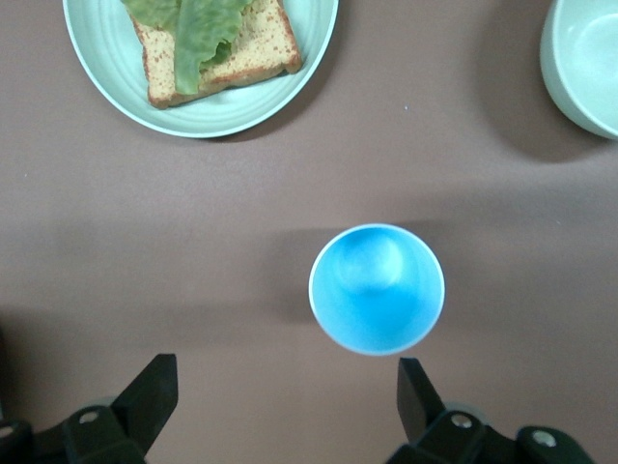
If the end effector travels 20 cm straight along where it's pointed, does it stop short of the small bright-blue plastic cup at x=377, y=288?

No.

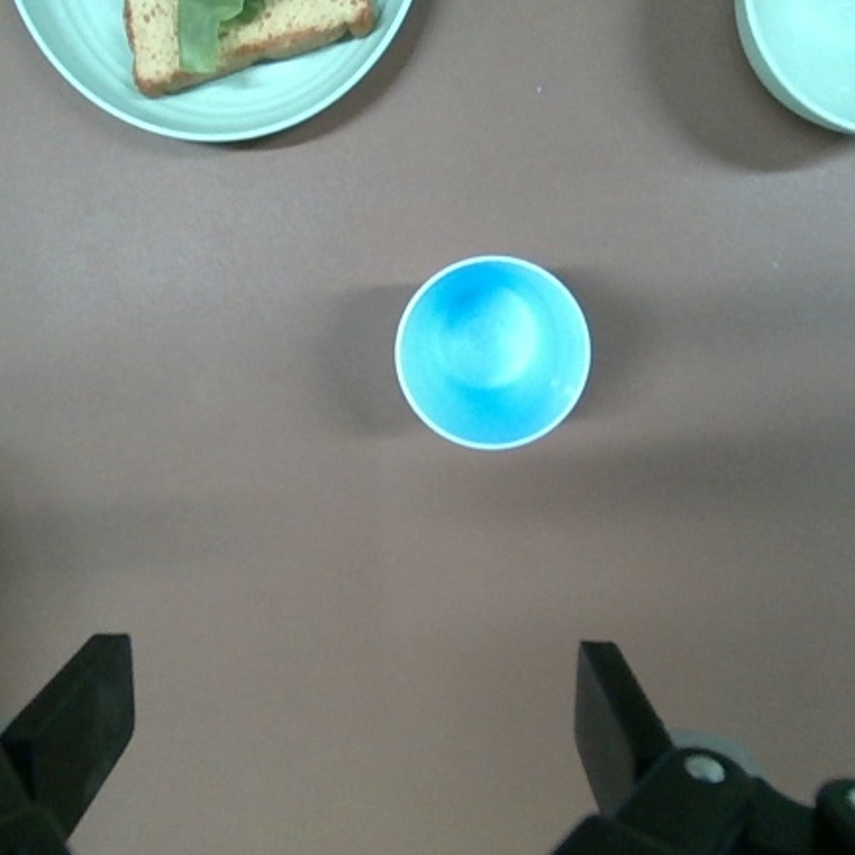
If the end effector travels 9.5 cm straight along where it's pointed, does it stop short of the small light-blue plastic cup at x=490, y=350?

Yes.

